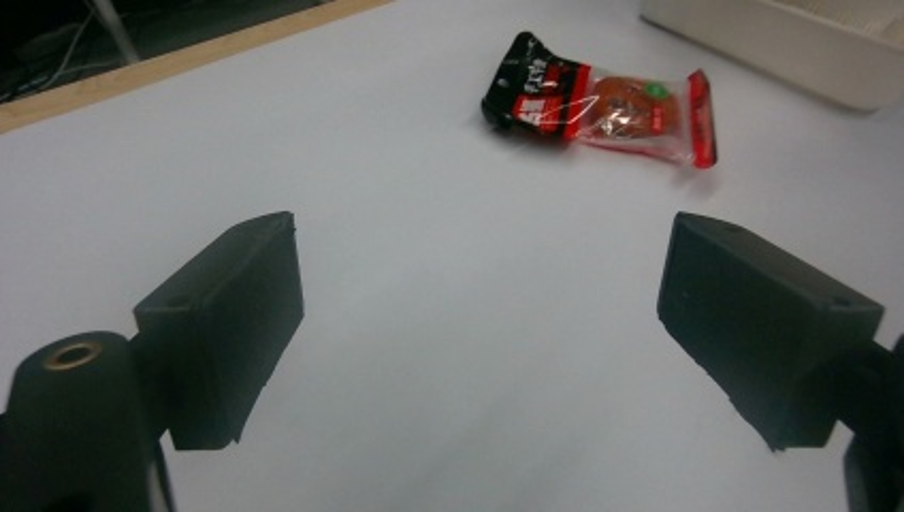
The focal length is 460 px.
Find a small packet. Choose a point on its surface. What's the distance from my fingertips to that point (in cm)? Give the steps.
Where the fingertips would meet: at (472, 236), depth ≈ 10.8 cm
Small packet: at (557, 97), depth ≈ 33.0 cm
Forward = object depth − fingertip depth = 33.0 − 10.8 = 22.2 cm
Right of the fingertips ≈ 7.1 cm
Down from the fingertips ≈ -10.9 cm
Straight-line distance = √(forward² + right² + down²) = √(22.2² + 7.1² + (-10.9)²) = 25.7 cm
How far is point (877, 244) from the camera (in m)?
0.267
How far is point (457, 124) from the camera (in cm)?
32.4
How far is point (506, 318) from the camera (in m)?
0.228
